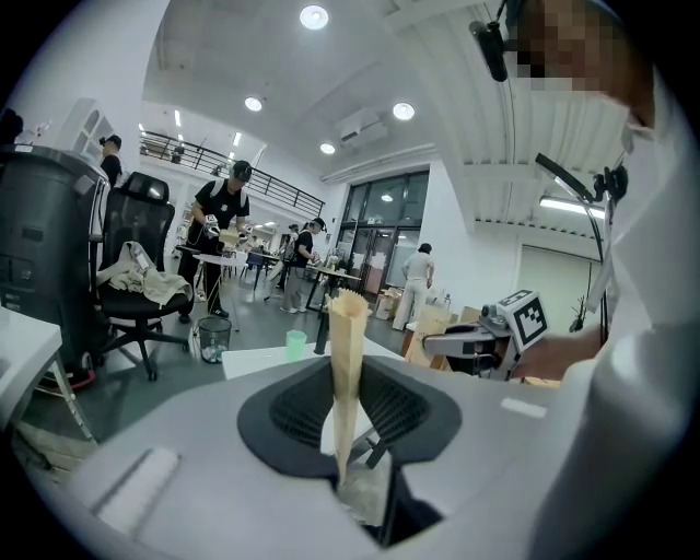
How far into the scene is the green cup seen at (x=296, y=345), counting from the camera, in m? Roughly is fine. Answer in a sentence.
In camera coordinates, the green cup seen at (x=296, y=345) has a depth of 0.52 meters.
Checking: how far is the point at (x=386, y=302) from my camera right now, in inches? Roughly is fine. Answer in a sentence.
In this image, the depth of the point at (x=386, y=302) is roughly 137 inches.
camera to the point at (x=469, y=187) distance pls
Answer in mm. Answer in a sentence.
From where the picture was taken, the point at (x=469, y=187) is about 1990 millimeters away.
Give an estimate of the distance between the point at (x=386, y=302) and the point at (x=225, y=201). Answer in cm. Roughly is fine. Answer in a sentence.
Between the point at (x=386, y=302) and the point at (x=225, y=201), the distance is 322 centimeters.
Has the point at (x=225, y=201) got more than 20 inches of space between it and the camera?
Yes.
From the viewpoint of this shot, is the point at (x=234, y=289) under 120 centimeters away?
No.
